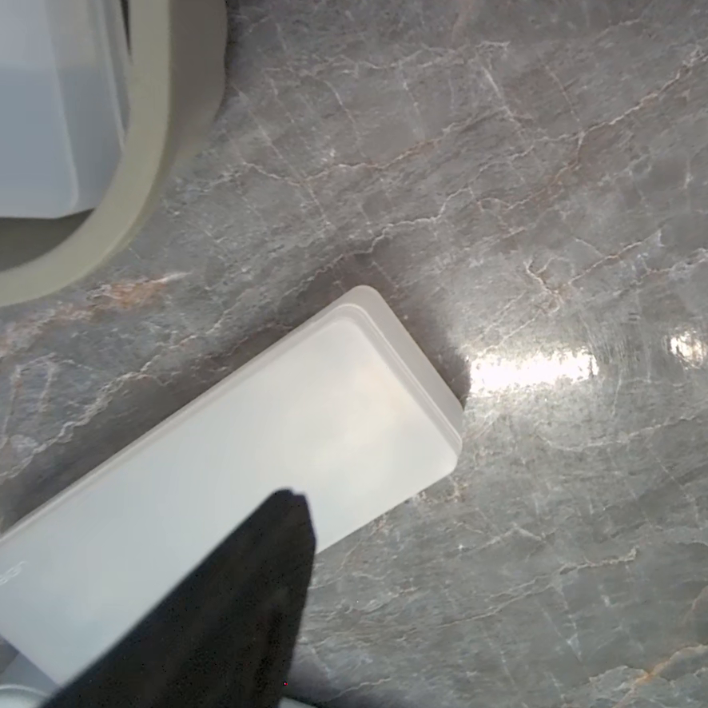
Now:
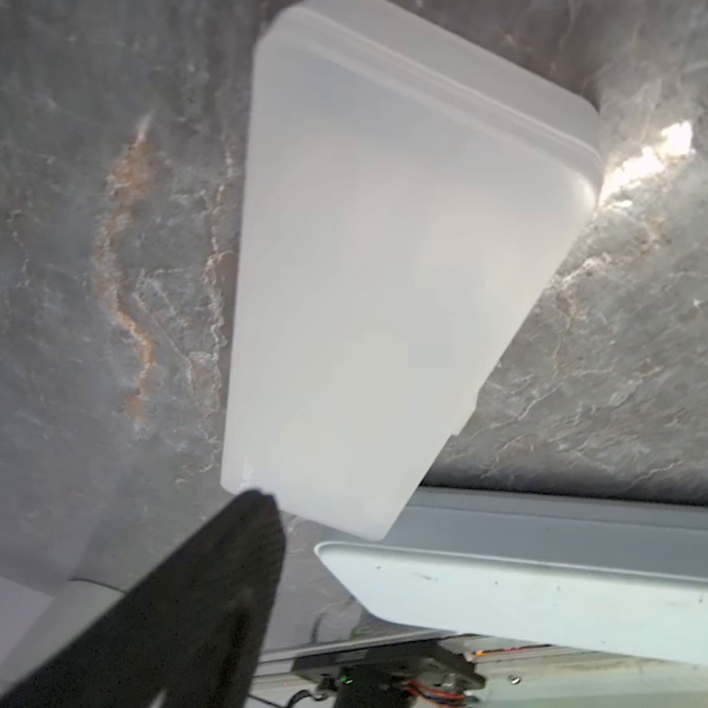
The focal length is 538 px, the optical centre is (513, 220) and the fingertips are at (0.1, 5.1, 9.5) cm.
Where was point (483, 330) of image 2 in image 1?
[340, 511]
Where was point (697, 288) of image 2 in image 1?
[465, 537]
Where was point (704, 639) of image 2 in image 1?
out of view
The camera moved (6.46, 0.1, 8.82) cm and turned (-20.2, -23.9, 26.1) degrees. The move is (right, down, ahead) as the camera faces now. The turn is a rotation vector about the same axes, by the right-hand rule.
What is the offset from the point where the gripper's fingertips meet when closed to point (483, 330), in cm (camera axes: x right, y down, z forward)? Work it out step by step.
Match in image 1: (340, 511)
Lens distortion: small
Corrected for the turn = (340, 511) rotated by (20.2, 23.9, -26.1) degrees = (659, 292)
Parallax in x = 659 - 483 = 176 px
Pixels from centre = 659 - 513 = 146 px
Depth = (focal length * move right - pixels from centre * move ahead) / parallax = (538 * 6.46 - 146 * 8.82) / 176 = (3475.48 - 1287.72) / 176 = 2187.76 / 176 = 12.4 cm
Right of the camera = (x - centre x) * depth / focal length = (483 - 513) * 12.4 / 538 = -0.7 cm
Down from the camera = (y - centre y) * depth / focal length = (330 - 220) * 12.4 / 538 = 2.5 cm
Offset = (right, down, depth) - fingertips = (-0.7, 2.5, 12.4) - (0.1, 5.1, 9.5) = (-0.8, -2.6, 2.9) cm
Between the fingers? no
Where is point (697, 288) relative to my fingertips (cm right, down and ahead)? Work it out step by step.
Match in image 1: (465, 537)
Lens distortion: small, but non-square pixels can throw off triangulation
Depth by eye ~ 14.6 cm
Right of the camera = (x - centre x) * depth / focal length = (697 - 513) * 14.6 / 538 = 5.0 cm
Down from the camera = (y - centre y) * depth / focal length = (288 - 220) * 14.6 / 538 = 1.8 cm
Offset = (right, down, depth) - fingertips = (5.0, 1.8, 14.6) - (0.1, 5.1, 9.5) = (4.9, -3.3, 5.1) cm
Between the fingers? no
